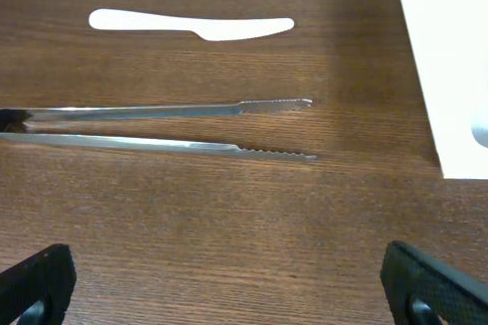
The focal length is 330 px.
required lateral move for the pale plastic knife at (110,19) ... left
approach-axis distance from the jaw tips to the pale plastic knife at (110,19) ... 9.2in
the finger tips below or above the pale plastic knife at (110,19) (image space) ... below
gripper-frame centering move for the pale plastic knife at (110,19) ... left by 4.2in, then up by 1.8in
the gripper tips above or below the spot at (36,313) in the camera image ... above
